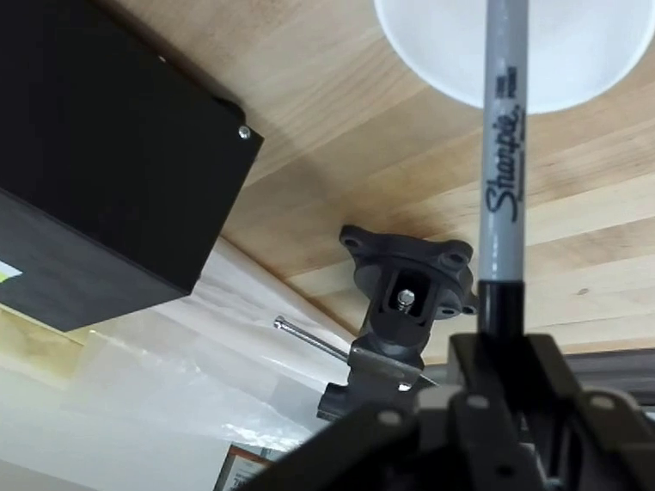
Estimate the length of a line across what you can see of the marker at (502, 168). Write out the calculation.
Real size ≈ 1.1 cm
Edges: (482, 168), (524, 169)
Size in pixels = √((524 - 482)² + (169 - 168)²) = 42 px
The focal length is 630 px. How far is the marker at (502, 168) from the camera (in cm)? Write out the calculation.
Depth = focal length × real size / size in pixels = 630 × 1.1 / 42 = 16.5 cm
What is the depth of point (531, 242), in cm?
50.4
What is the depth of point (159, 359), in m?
0.822
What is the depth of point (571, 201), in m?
0.446
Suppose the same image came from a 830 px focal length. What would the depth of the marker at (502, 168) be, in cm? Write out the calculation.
Depth = focal length × real size / size in pixels = 830 × 1.1 / 42 = 21.7 cm
